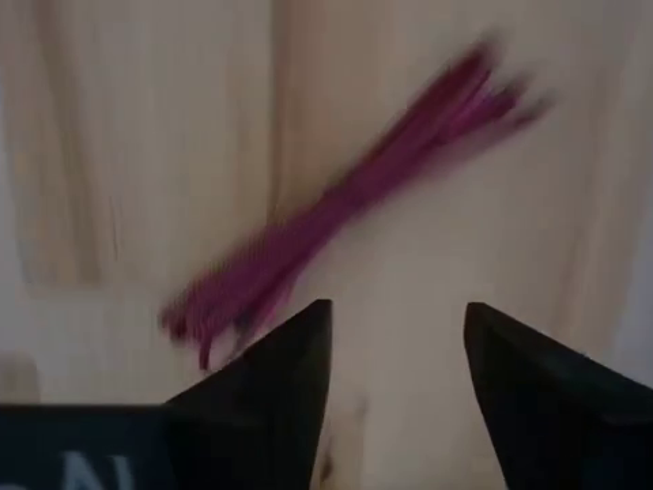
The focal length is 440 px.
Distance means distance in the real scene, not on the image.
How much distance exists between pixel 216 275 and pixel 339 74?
93 millimetres

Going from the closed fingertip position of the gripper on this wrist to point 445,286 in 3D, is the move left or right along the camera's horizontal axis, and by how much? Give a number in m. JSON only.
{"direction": "right", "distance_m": 0.033}

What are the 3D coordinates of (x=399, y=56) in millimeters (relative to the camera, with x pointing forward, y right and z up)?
(168, 28, 73)

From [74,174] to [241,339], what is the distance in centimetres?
9.0

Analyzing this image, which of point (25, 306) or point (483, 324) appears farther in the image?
point (25, 306)

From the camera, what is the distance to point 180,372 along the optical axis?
7.58 inches

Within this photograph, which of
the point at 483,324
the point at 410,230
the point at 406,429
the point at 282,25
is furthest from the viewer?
the point at 406,429

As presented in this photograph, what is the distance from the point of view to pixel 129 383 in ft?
0.630

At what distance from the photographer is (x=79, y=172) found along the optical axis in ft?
0.559

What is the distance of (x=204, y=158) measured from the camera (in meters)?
0.172

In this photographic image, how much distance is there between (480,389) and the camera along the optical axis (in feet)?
0.306

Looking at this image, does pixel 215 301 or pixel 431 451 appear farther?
pixel 431 451

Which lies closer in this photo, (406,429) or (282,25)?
(282,25)

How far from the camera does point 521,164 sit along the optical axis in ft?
0.595

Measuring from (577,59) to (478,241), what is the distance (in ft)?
0.280

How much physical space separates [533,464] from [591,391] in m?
0.020

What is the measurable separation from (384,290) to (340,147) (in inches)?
2.50

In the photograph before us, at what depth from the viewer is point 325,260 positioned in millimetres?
185

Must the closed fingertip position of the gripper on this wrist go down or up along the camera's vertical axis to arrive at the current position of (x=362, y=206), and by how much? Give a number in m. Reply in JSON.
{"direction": "up", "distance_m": 0.036}

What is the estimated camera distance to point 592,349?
0.206 m

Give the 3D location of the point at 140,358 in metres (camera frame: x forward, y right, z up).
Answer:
(0.190, -0.077, -0.047)

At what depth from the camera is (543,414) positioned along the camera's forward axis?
6.8 centimetres

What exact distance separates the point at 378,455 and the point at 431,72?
0.175m

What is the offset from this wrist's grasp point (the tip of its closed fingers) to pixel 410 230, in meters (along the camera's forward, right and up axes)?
(0.077, 0.016, 0.026)

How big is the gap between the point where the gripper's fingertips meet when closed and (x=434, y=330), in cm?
9.6

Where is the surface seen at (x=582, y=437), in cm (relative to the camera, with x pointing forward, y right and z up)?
(5.8, 3.6, -2.7)

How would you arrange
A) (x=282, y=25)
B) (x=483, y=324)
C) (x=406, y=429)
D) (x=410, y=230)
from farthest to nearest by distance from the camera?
(x=406, y=429) → (x=410, y=230) → (x=282, y=25) → (x=483, y=324)
